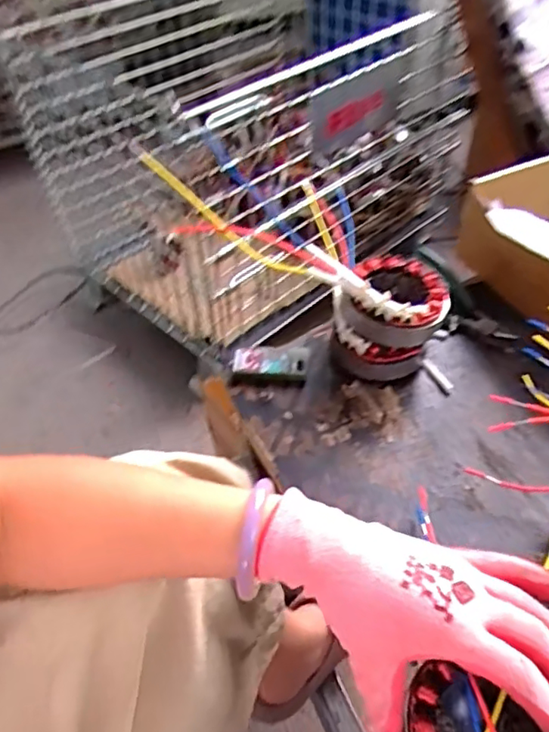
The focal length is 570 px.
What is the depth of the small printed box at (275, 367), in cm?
52.4
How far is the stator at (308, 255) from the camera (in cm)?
49.9
